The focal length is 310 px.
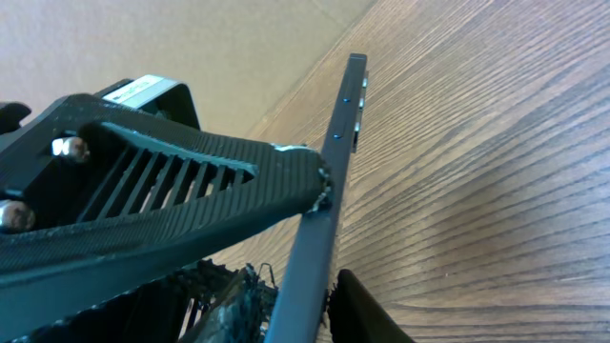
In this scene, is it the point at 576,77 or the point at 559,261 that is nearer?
the point at 559,261

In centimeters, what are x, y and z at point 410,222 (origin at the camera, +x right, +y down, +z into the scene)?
(8.6, 4.2, 24.7)

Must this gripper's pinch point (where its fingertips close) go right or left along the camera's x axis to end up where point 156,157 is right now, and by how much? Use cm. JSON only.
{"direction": "left", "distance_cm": 3.7}

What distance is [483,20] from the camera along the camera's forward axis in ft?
0.83

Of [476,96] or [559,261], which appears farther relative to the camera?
[476,96]

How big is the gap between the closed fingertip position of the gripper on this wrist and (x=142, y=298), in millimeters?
77

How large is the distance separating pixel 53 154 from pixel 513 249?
0.22 meters

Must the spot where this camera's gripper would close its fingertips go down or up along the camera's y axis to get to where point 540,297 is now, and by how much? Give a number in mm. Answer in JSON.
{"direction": "down", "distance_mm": 33}

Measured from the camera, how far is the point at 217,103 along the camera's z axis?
1.968ft

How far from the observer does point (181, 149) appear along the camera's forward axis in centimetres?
7.6

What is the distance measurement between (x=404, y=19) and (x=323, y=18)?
0.14m

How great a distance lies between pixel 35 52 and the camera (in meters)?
0.53

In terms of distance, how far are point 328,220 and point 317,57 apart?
1.559 ft

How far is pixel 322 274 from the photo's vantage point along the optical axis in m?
0.06

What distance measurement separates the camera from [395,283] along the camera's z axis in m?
0.24

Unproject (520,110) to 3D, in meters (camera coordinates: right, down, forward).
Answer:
(0.145, -0.040, 0.204)

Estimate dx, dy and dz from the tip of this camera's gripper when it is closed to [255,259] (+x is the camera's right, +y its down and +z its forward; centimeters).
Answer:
(-6.6, 9.3, 34.7)

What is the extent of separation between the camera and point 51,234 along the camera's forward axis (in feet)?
0.18

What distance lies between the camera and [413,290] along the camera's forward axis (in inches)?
8.82

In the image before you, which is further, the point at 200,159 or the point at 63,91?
the point at 63,91

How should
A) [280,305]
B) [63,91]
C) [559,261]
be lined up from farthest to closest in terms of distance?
[63,91] > [559,261] > [280,305]

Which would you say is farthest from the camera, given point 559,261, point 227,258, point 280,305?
point 227,258

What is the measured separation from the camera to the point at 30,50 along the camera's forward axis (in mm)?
525

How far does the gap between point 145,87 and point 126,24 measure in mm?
444

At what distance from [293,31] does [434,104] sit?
0.920ft

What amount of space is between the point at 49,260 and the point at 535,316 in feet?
0.68

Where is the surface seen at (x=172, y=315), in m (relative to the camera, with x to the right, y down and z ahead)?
(-0.053, 0.059, 0.124)
